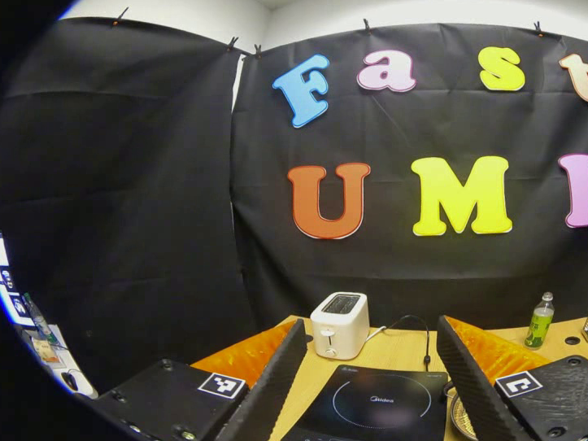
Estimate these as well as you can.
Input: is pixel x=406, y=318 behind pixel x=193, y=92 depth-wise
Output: No
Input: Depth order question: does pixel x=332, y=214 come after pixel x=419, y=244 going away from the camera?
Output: Yes
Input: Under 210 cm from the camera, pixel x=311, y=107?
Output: Yes
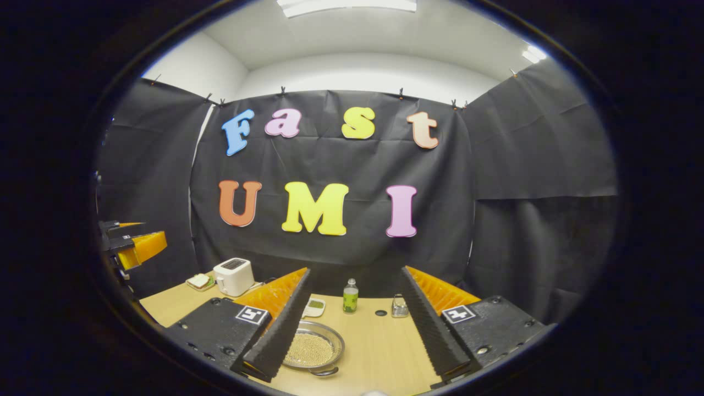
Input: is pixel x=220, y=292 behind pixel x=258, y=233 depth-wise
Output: No
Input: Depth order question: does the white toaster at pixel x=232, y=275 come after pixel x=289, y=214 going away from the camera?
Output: No
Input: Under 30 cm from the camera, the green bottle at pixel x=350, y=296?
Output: No
